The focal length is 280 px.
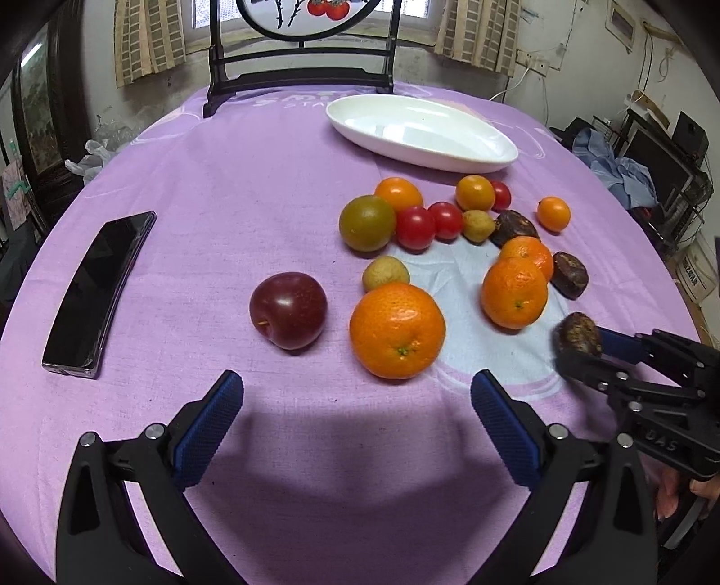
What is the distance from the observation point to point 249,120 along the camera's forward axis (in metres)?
0.331

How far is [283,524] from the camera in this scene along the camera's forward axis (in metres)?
0.089

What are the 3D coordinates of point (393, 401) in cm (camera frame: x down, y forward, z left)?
(5.3, 13.1, -1.9)

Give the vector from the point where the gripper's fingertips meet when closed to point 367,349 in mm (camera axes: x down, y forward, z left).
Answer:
(-11, -12, -5)

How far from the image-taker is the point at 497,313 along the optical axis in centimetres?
14.9

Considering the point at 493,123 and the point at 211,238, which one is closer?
the point at 211,238

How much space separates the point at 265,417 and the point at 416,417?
0.074 metres

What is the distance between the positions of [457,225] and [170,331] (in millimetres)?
212

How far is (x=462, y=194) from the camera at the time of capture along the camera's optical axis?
218mm

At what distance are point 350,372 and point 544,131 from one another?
0.727 metres

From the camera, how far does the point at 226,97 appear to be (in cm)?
42.2

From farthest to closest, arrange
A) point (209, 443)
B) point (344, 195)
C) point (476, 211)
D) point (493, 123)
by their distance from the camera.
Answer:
point (493, 123)
point (344, 195)
point (476, 211)
point (209, 443)

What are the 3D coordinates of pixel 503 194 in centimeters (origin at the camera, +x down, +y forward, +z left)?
(-9.9, 22.9, -14.3)

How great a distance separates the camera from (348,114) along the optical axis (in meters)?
0.326

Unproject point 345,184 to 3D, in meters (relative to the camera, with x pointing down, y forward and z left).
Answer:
(-0.101, 0.237, 0.010)

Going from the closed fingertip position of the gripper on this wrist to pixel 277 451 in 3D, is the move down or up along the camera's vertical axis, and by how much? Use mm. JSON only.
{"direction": "down", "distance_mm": 38}

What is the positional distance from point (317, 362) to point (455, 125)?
0.421 m

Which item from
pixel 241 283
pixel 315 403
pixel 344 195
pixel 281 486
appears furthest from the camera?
pixel 344 195

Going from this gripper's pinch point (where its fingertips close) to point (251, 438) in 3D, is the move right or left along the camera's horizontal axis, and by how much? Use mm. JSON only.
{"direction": "left", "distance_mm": 50}

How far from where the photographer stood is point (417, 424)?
124mm

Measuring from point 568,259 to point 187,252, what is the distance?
30.8cm

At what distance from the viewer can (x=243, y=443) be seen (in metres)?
0.112

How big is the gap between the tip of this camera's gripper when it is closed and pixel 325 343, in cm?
2.6

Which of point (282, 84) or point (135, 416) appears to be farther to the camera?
point (282, 84)

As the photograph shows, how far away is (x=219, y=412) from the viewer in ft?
0.279

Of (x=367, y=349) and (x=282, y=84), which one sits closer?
(x=367, y=349)

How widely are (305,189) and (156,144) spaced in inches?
11.39
